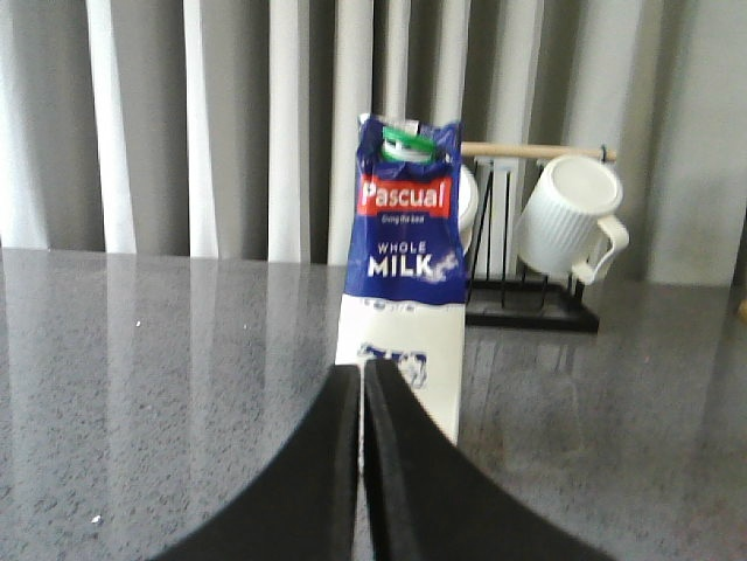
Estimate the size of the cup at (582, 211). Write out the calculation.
True size ≈ 11.7 cm
Edges: (551, 275), (605, 166)
Apparent size = √((605 − 551)² + (275 − 166)²) = 122 px
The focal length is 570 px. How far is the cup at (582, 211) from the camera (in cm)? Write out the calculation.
Depth = focal length × true size / apparent size = 570 × 11.7 / 122 = 54.7 cm
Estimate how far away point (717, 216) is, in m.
0.741
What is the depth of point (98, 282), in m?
0.654
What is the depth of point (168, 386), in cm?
42.6
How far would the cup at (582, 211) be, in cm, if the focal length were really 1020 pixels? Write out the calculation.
Depth = focal length × true size / apparent size = 1020 × 11.7 / 122 = 97.8 cm
